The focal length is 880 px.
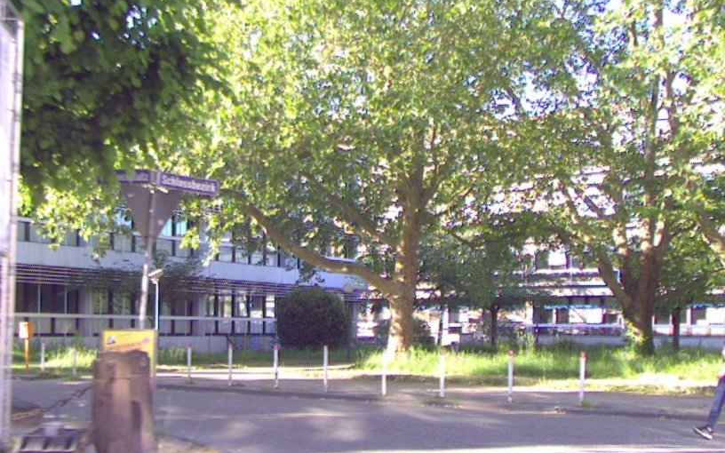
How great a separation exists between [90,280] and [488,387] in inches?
779

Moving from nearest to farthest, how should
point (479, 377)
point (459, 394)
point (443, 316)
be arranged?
point (459, 394), point (479, 377), point (443, 316)

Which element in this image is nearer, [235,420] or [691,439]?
[691,439]

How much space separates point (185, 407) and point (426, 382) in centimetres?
737

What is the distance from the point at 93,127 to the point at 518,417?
26.0 ft

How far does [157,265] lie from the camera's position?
32.9 meters

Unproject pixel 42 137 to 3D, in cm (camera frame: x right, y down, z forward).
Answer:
(-328, -89, 882)

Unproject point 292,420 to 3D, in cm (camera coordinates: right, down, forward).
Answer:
(-104, 277, 1286)

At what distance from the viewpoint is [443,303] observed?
223ft

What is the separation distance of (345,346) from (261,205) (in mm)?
11406

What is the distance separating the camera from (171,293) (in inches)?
1390

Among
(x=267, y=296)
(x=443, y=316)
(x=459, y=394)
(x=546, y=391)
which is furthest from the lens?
(x=443, y=316)

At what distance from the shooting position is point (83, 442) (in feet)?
17.2

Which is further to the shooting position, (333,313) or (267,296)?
(267,296)

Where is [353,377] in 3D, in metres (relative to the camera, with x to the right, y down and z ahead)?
(-0.26, 3.78, 22.82)

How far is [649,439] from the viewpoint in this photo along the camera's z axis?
11.2m

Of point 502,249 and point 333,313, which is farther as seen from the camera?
point 333,313

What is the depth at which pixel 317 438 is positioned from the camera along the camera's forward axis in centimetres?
1100

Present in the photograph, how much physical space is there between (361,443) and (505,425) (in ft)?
9.19

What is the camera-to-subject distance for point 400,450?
10.1 meters

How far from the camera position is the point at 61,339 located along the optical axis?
34.8 meters

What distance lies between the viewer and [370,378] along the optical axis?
2186cm

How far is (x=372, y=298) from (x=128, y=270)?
87.6 ft
